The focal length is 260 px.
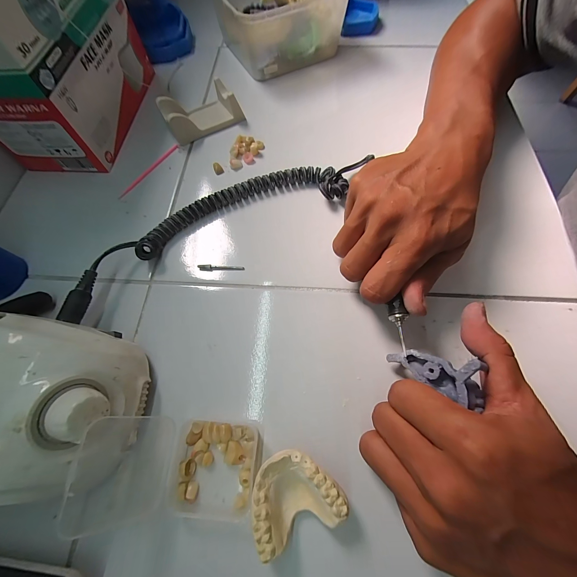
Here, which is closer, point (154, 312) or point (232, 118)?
point (154, 312)

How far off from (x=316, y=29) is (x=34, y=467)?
20.39 inches

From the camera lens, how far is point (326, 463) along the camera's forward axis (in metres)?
0.189

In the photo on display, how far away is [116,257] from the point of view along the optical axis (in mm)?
257

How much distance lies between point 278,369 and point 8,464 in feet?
0.540

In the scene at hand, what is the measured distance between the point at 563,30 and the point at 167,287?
16.50 inches

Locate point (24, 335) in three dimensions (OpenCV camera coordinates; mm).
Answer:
(-162, 29, 161)

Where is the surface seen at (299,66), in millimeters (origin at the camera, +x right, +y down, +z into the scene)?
(16, -315, 373)

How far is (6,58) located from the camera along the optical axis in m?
0.196

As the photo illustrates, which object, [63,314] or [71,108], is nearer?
[63,314]

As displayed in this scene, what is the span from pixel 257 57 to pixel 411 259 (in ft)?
1.141

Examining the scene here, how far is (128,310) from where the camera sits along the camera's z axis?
24.2cm

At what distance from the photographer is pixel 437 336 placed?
0.733 feet

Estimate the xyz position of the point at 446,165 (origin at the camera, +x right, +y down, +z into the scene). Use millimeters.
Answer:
(118, -92, 196)

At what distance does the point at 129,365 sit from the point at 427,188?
9.82 inches

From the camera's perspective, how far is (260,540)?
15.4 cm

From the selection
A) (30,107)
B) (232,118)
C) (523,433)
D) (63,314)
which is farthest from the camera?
(232,118)

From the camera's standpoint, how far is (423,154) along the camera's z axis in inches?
8.08

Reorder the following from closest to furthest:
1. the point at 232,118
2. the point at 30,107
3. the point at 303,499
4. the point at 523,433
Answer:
the point at 523,433, the point at 303,499, the point at 30,107, the point at 232,118

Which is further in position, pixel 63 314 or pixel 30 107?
pixel 30 107

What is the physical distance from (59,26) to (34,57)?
0.044 meters

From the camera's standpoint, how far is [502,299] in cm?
23.3

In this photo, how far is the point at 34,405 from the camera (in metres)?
0.144
